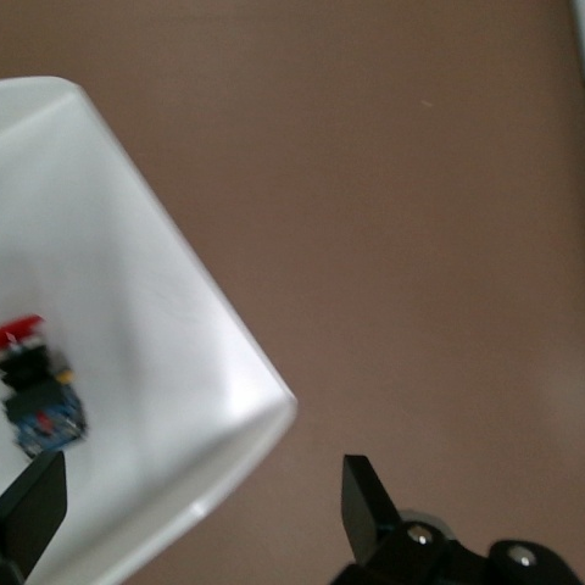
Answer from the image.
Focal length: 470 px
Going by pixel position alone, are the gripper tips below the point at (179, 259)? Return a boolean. True.
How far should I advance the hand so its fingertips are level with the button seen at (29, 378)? Around 12.7 cm to go.
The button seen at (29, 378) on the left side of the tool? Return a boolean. True
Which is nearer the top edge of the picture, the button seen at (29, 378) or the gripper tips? The button seen at (29, 378) is closer to the top edge than the gripper tips.
